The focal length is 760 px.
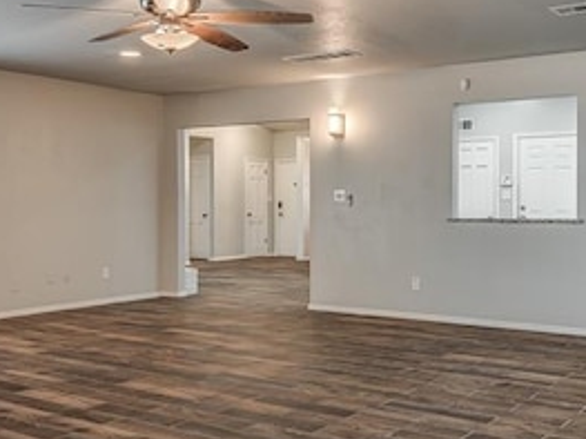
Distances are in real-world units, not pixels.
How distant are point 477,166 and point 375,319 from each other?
4289 mm

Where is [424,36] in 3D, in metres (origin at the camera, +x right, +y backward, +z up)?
(1.07, -6.09, 1.47)

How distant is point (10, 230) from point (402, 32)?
4.58m

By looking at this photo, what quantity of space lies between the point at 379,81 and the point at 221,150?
7027 millimetres

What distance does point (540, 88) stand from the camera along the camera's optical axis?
6869 millimetres

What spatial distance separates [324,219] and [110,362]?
327cm

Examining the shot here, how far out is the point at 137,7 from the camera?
5.34 m

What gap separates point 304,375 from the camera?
520 centimetres

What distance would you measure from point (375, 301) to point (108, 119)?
3.80 meters

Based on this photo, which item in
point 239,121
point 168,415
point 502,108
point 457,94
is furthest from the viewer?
point 502,108

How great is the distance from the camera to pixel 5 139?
796 centimetres

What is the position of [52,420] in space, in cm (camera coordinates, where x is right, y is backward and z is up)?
(-129, -423, -108)

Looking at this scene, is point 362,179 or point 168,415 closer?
point 168,415

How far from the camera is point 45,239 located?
8.42 m

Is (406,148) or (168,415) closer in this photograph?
(168,415)

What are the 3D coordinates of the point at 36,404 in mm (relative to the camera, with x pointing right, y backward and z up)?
(-1484, -4579, -1081)

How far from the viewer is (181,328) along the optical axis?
7.25 metres

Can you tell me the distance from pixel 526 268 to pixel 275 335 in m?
2.40

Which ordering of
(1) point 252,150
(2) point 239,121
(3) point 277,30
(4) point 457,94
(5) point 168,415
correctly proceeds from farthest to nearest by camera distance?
(1) point 252,150, (2) point 239,121, (4) point 457,94, (3) point 277,30, (5) point 168,415

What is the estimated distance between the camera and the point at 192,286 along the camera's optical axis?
985cm

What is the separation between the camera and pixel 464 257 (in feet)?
24.1

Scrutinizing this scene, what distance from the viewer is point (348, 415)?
4205 mm

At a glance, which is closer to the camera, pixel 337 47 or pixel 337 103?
pixel 337 47
